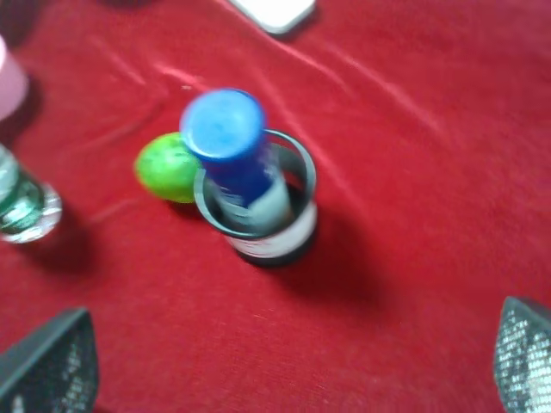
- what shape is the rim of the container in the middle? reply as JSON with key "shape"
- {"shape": "round"}
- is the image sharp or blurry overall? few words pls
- somewhat blurry, soft focus
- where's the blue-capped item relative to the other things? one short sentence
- It is standing inside the dark-rimmed cup, next to a green object.
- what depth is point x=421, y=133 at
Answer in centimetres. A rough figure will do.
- 48 cm
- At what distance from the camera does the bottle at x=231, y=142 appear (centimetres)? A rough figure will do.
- 29 cm
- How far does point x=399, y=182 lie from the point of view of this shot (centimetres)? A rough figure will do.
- 47 cm
